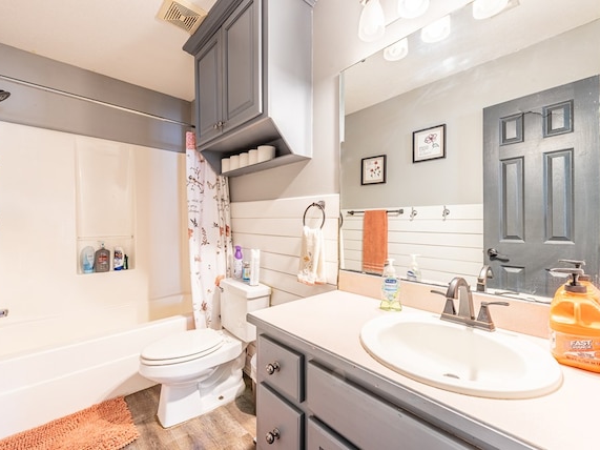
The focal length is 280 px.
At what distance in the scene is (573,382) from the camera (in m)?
0.61

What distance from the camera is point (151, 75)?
92.3 inches

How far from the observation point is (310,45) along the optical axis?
1.57m

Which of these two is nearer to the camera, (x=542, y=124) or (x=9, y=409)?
(x=542, y=124)

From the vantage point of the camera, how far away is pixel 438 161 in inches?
44.5

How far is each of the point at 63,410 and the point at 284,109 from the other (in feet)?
6.98

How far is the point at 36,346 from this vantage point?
201 cm

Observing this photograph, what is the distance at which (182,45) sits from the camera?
6.60ft

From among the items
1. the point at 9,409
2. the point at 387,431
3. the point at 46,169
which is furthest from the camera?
the point at 46,169

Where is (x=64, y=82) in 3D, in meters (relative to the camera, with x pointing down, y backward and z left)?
(-1.09, -2.18, 1.80)

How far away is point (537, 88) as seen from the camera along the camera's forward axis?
34.6 inches

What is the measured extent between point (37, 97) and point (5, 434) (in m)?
2.13

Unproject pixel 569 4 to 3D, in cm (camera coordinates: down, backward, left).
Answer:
(-68, -84, -83)

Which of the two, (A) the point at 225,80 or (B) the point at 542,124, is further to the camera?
(A) the point at 225,80

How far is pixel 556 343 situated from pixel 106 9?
257 cm

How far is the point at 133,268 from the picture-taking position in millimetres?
2462

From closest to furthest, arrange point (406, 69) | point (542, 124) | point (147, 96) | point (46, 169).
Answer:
point (542, 124)
point (406, 69)
point (46, 169)
point (147, 96)

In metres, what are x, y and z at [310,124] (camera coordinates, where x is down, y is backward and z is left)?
(-0.57, -1.58, -0.06)

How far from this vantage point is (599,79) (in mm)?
778

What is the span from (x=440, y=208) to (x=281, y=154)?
1010 millimetres

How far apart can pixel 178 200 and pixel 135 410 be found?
1.69 meters

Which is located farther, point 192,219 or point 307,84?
point 192,219

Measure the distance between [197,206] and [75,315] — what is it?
1268 mm
